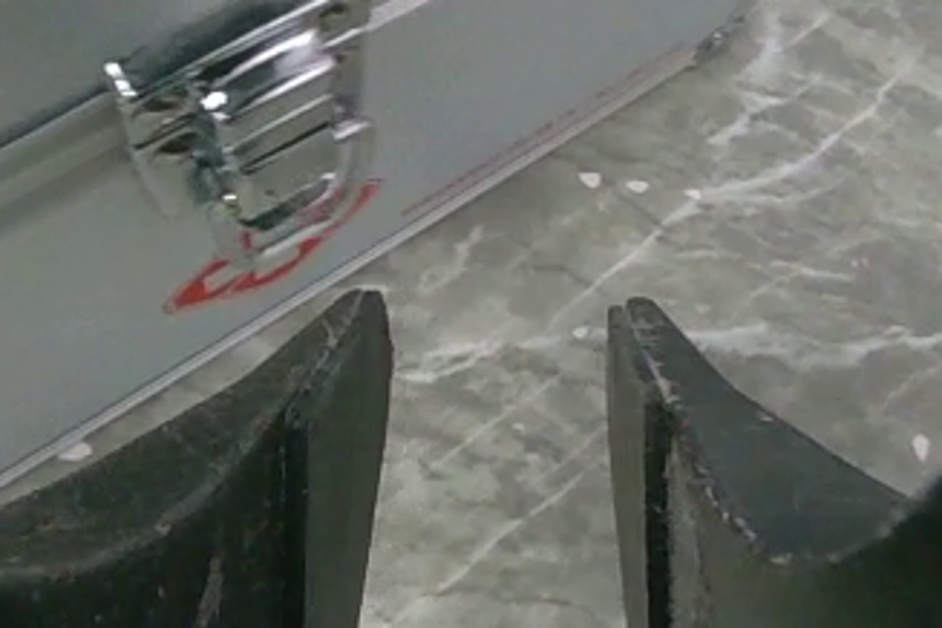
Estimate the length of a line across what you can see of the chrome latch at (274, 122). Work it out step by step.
Real span: about 2.7 cm
Opposite edges: (148, 183), (361, 81)
Span in pixels = sqrt((361 - 148)^2 + (183 - 81)^2) = 236 px
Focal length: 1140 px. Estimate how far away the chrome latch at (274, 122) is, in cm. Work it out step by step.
Depth = focal length * real span / span in pixels = 1140 * 2.7 / 236 = 13.0 cm
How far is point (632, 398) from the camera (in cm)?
11.4
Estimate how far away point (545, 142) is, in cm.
24.4
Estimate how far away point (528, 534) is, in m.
0.227
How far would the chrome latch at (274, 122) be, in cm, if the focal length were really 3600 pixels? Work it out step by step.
Depth = focal length * real span / span in pixels = 3600 * 2.7 / 236 = 41.2 cm
